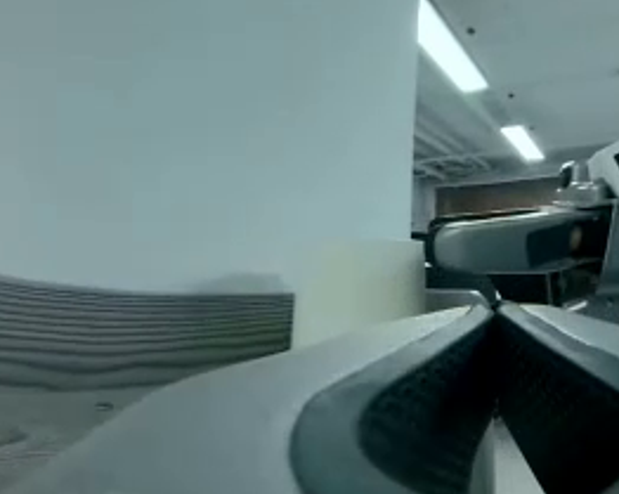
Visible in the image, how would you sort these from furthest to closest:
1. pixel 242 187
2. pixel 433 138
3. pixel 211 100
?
pixel 433 138 → pixel 242 187 → pixel 211 100

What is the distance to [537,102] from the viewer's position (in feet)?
9.148

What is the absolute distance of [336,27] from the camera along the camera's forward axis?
345 mm

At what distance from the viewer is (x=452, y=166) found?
175.81 inches

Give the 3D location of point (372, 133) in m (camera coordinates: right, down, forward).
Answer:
(0.068, -0.132, 0.413)

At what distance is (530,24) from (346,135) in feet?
7.459

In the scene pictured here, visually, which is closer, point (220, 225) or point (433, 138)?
point (220, 225)

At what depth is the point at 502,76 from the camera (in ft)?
8.060

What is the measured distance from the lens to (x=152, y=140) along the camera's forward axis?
245mm

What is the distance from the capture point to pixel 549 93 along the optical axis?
8.415 ft

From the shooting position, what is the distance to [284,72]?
311 millimetres

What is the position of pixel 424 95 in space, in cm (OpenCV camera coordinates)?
(97.3, -136.0, 297.3)

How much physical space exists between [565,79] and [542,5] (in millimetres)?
1111

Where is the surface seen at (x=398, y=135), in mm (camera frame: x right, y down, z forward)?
(110, -144, 453)

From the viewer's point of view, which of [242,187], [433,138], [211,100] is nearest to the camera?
[211,100]

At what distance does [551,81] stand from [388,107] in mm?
2965

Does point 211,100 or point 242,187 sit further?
point 242,187

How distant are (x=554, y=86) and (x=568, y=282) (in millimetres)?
3266

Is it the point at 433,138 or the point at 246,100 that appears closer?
the point at 246,100

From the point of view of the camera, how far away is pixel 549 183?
3835 mm

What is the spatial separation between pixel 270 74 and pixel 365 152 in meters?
0.150

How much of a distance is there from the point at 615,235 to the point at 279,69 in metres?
0.295

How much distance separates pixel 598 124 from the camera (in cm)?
295.7
